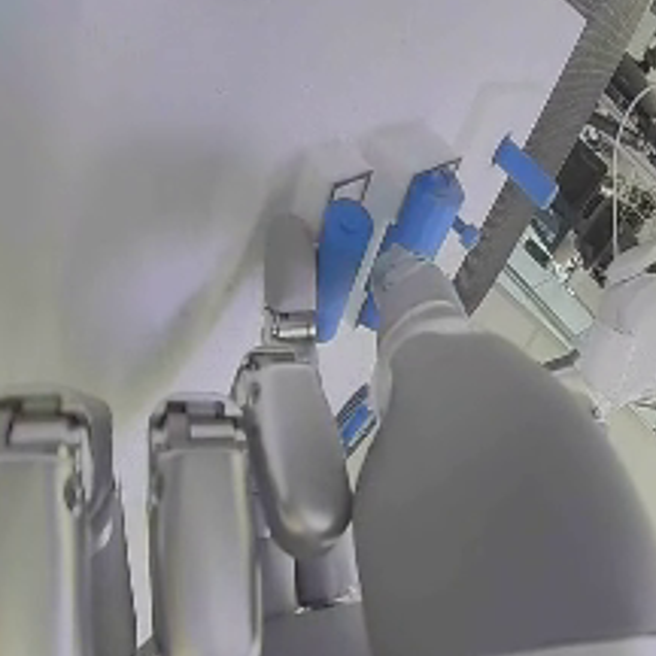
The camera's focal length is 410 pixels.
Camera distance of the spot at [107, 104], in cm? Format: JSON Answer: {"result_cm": 6.7}
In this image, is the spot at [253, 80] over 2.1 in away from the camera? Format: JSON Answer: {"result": true}
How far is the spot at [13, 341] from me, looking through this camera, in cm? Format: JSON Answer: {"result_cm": 7.6}
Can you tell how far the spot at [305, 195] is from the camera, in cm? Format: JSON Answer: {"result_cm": 12.2}
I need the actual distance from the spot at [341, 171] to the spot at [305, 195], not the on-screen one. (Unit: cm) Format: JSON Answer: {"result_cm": 1.2}
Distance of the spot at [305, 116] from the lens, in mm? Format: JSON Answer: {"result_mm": 108}
